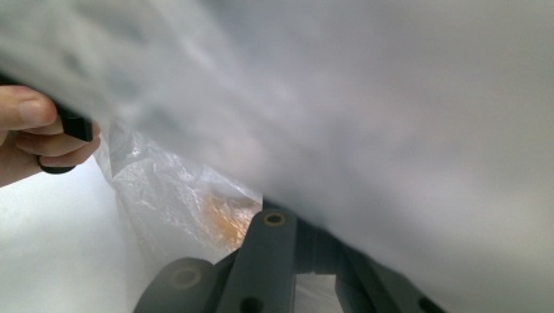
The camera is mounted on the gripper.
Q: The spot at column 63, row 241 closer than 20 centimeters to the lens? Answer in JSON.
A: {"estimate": false}
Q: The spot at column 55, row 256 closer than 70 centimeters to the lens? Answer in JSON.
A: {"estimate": true}
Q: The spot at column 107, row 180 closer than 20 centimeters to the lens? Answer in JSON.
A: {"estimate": false}
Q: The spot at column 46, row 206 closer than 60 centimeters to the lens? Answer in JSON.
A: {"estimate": true}
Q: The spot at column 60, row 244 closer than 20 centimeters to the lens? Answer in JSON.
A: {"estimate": false}
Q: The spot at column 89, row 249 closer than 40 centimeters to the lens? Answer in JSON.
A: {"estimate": true}
